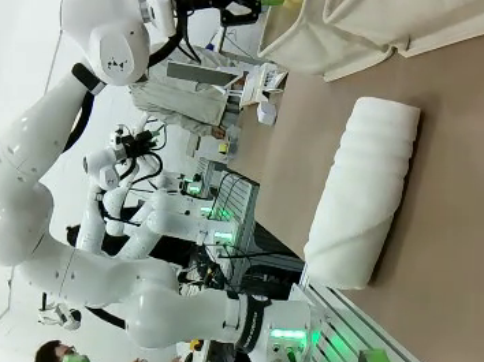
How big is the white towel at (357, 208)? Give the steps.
True size ≈ 21.3 cm
Edge pixels: (331, 287), (393, 102)
Size in the image = sqrt((393 - 331)^2 + (287 - 102)^2) = 195 px
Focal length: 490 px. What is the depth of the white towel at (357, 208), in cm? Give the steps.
Depth = focal length * true size / size in the image = 490 * 21.3 / 195 = 53.5 cm
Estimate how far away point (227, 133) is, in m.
2.98
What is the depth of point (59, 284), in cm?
92.3
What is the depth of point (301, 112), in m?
1.00
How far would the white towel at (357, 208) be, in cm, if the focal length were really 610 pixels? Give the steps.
Depth = focal length * true size / size in the image = 610 * 21.3 / 195 = 66.6 cm
